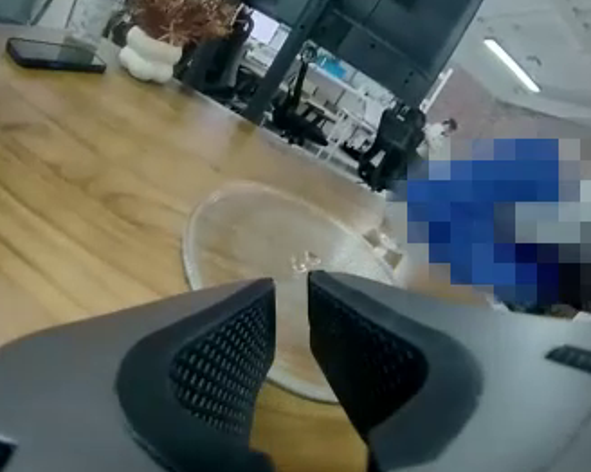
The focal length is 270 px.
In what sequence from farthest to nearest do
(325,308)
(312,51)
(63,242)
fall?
1. (312,51)
2. (63,242)
3. (325,308)

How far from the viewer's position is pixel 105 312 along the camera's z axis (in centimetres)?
14.7

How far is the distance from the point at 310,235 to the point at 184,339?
260 millimetres

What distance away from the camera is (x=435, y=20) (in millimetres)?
612

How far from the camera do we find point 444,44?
2.139 ft

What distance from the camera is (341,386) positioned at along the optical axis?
109 mm

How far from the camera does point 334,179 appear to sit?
0.583 m

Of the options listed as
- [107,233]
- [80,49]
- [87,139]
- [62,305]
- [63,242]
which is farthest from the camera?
[80,49]

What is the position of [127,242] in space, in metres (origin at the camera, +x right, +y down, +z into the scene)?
(-0.123, 0.010, 0.188)

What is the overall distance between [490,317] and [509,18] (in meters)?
4.054

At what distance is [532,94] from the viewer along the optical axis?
292.5 cm

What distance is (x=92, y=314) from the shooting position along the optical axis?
141 mm

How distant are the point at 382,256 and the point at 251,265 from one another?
223mm

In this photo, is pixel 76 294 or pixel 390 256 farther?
pixel 390 256

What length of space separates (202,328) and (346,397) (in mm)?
65

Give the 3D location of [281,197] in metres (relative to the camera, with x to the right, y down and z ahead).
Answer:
(-0.018, -0.050, 0.354)

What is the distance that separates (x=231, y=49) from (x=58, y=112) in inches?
67.83

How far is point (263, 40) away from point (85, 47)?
250.5 centimetres

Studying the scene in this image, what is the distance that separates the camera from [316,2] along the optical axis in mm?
511

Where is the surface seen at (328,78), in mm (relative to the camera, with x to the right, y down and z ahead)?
(394, -1777, 2728)

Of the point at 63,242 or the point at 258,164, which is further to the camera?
the point at 258,164

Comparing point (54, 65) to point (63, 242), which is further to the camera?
point (54, 65)

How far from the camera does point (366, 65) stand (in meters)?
0.684
